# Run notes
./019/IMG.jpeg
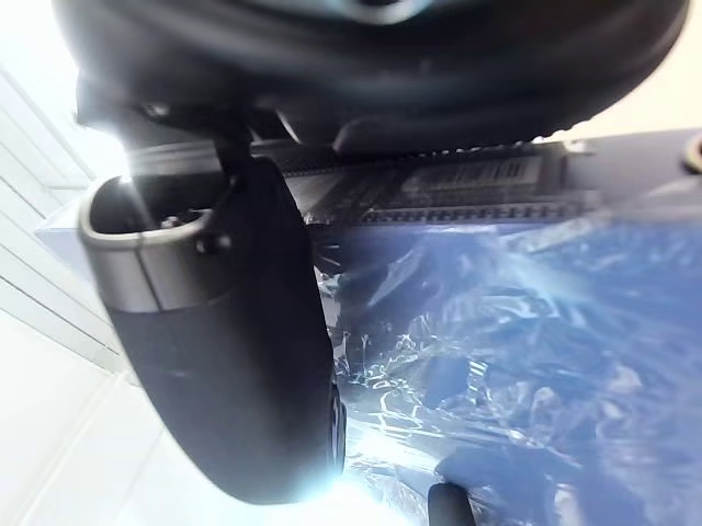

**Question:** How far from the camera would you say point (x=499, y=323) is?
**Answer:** 7.4 cm.

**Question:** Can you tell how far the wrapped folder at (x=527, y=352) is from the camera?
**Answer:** 7.6 cm.

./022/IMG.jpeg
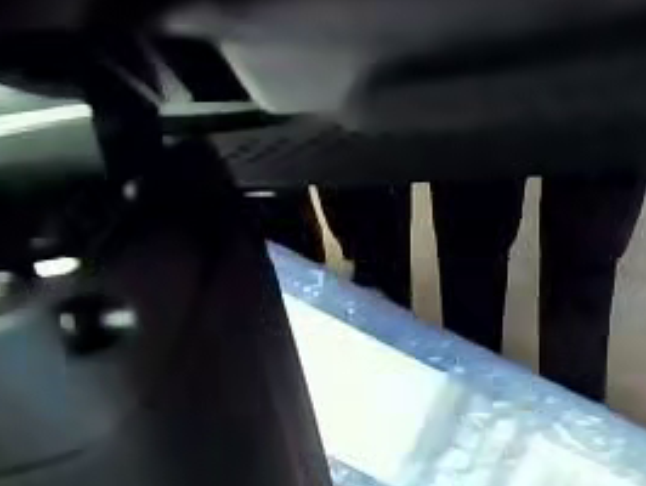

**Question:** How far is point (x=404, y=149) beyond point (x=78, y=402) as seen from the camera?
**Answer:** 2.1 cm.

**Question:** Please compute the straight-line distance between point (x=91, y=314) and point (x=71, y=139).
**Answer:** 1.2 cm.

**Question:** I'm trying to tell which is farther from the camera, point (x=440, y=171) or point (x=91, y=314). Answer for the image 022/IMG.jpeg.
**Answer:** Point (x=440, y=171).

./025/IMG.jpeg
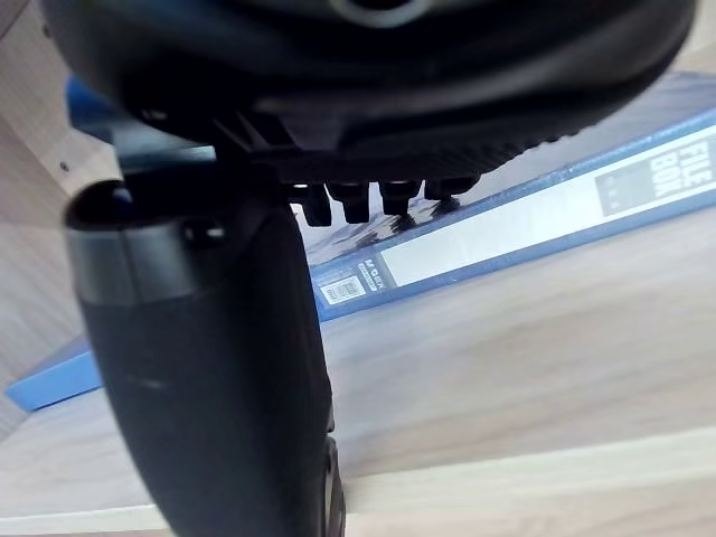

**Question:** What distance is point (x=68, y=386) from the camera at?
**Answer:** 28.0 cm.

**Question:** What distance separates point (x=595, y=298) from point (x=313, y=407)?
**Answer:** 9.5 cm.

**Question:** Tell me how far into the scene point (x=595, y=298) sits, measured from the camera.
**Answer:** 10.8 cm.

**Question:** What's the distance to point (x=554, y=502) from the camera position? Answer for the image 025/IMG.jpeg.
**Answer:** 8.5 cm.

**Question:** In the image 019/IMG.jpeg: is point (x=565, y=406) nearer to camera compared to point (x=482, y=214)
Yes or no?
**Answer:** No.

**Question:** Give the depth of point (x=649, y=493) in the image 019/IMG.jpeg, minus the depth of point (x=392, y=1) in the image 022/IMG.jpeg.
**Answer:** 4.7 cm.

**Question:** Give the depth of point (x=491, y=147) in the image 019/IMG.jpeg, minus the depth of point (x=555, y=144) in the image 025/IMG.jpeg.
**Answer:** -6.2 cm.

